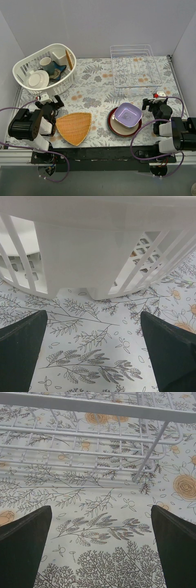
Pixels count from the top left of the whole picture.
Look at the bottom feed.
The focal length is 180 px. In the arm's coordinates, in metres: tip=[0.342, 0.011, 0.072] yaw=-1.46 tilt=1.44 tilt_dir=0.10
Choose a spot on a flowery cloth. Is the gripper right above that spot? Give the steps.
Flowery cloth: pixel (106, 557)
Spot straight below the gripper: (96, 532)
Offset right in the picture ≈ 0.011 m
Offset up in the picture ≈ -0.025 m
Picture right, in the arm's axes = (cos(yaw), sin(yaw)) = (cos(-1.46), sin(-1.46)) = (0.111, -0.994)
Picture up, in the arm's axes = (-sin(yaw), cos(yaw)) = (0.994, 0.111)
Move = offset right × picture right + offset up × picture up = 0.011 × (0.111, -0.994) + (-0.025) × (0.994, 0.111) = (-0.024, -0.014) m
Target = tip + move = (0.342, 0.011) + (-0.024, -0.014) = (0.318, -0.003) m
Length of the move = √((-0.024)² + (-0.014)²) = 0.028 m
Lined up (within 0.02 m)? 0.028 ≥ 0.02, so no
